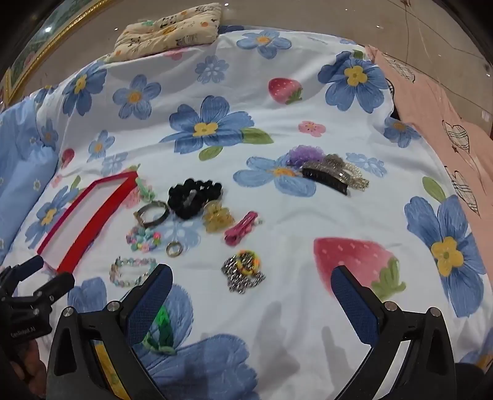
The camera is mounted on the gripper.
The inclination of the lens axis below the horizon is 36 degrees.
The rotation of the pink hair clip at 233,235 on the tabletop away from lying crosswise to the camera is 49 degrees.
